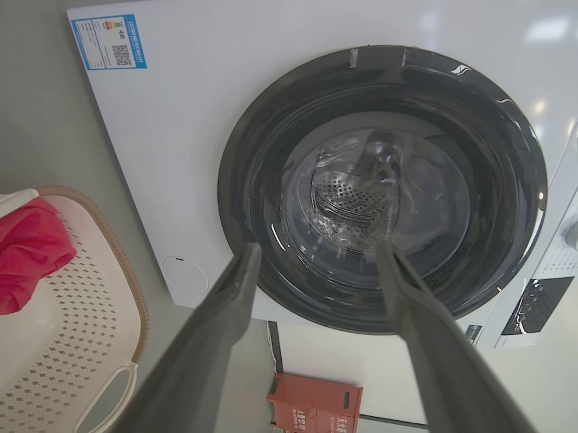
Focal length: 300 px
Operator: Depth estimate for the surface at (0, 215), please. In mm, please.
Robot: 272
Operator: What's nearer the camera in this picture, the surface at (306, 336) or the surface at (169, 149)?
Robot: surface at (169, 149)
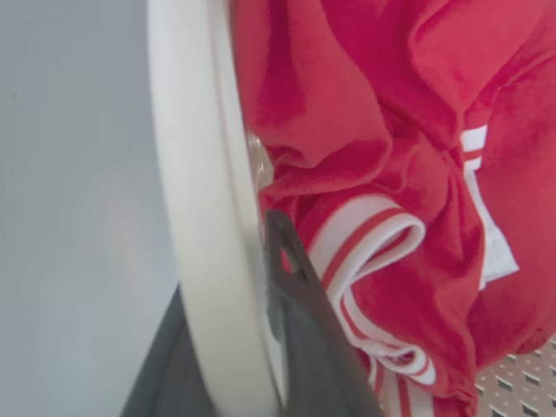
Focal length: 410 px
Operator: Depth estimate for the surface at (488, 46), please. In mm, please.
Robot: 117
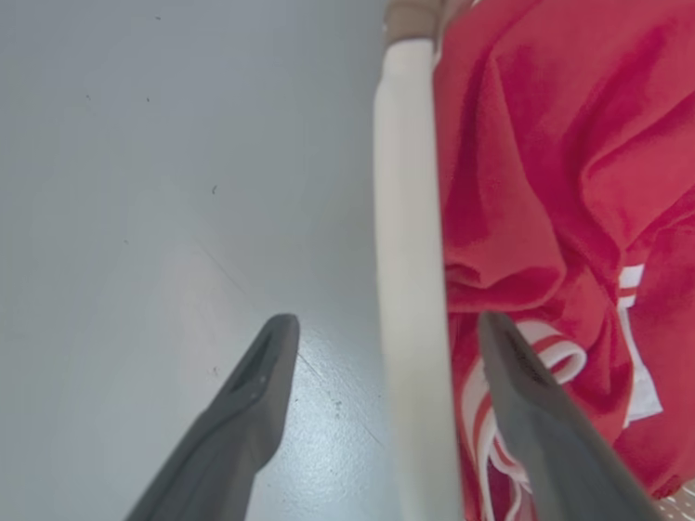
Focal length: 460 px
Operator: Depth estimate for the surface at (329, 407), please. In mm, please.
Robot: 245
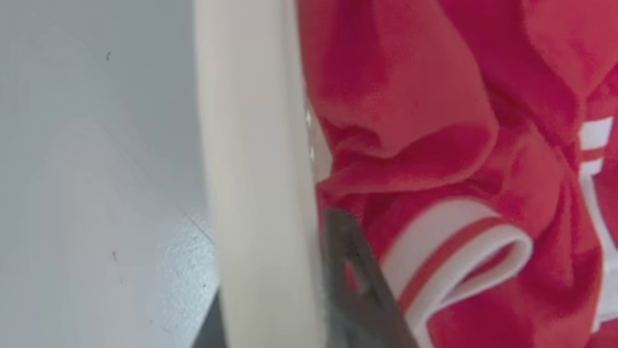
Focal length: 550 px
Operator: Depth estimate for the surface at (13, 51), please. In mm, please.
Robot: 223
